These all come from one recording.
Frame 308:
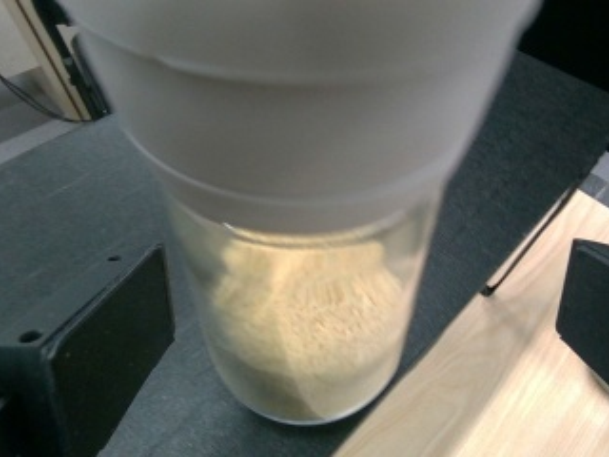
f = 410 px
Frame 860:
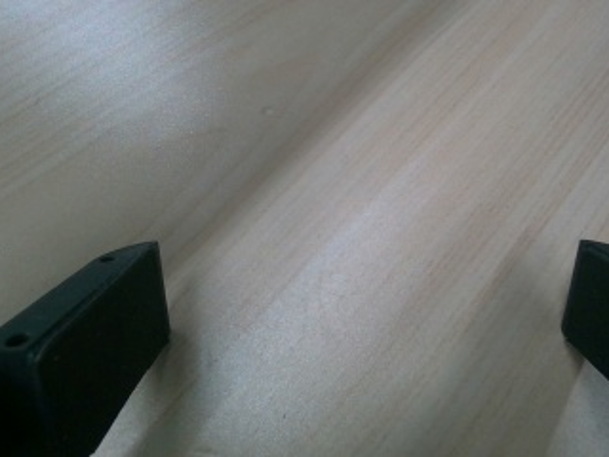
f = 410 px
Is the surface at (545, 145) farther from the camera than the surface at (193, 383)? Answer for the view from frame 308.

yep

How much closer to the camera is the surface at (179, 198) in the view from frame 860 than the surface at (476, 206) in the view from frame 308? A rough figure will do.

0.06 metres

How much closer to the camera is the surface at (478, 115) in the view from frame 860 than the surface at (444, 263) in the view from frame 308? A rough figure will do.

0.04 metres

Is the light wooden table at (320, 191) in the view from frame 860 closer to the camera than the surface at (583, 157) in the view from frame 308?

yep

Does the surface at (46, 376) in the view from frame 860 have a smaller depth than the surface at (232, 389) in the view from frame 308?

yep

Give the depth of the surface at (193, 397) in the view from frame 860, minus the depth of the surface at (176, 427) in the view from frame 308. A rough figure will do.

-0.04 metres

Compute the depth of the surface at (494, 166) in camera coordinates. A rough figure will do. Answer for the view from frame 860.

about 0.14 metres

